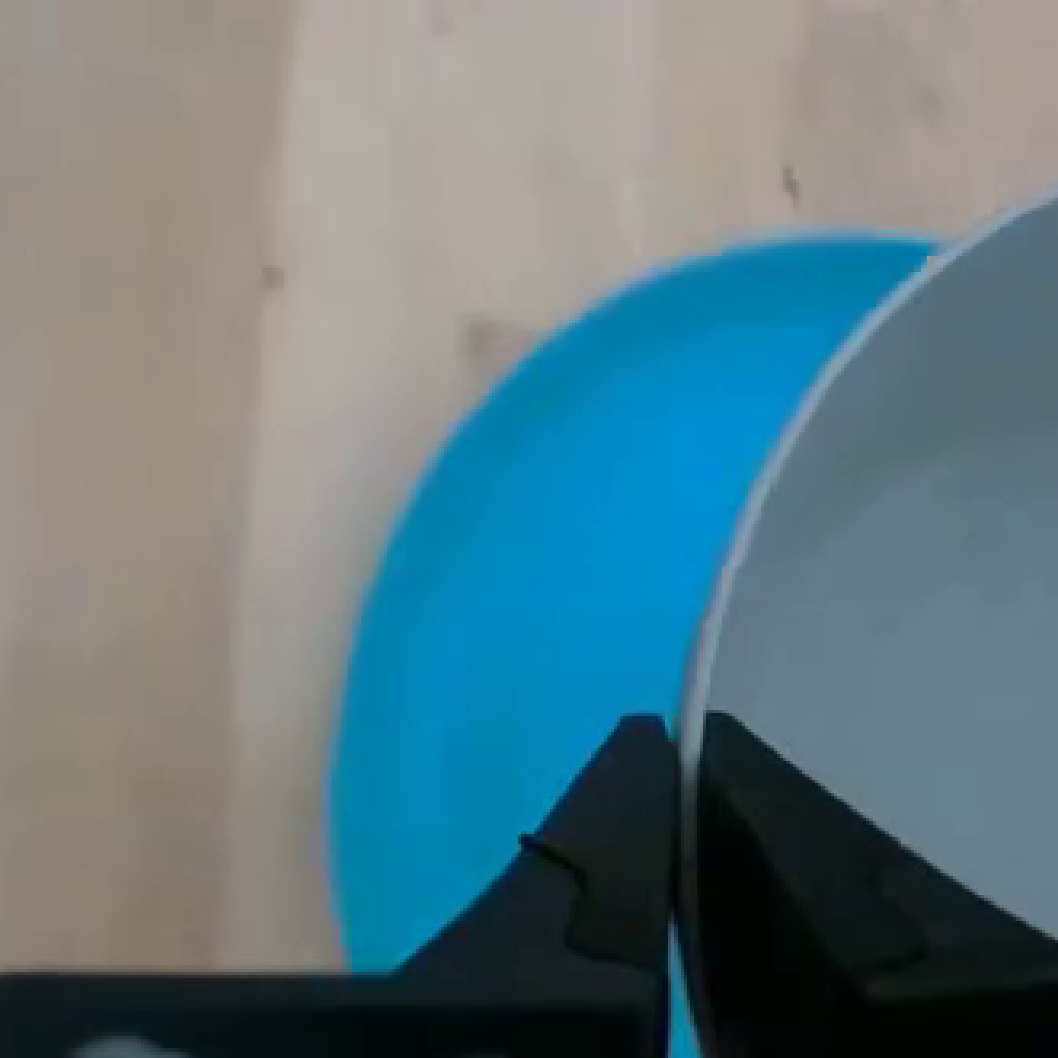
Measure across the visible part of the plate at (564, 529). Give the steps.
Physical span ≈ 16.5 cm
Edge pixels: (348, 953), (742, 246)
Span in the image = √((742 - 348)² + (953 - 246)²) = 809 px
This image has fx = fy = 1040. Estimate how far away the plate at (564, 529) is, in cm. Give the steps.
Depth = focal length × physical span / span in the image = 1040 × 16.5 / 809 = 21.2 cm
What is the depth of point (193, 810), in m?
0.22
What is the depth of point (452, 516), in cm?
20.7
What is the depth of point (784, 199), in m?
0.27
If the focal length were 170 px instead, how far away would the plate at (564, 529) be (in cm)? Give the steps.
Depth = focal length × physical span / span in the image = 170 × 16.5 / 809 = 3.5 cm
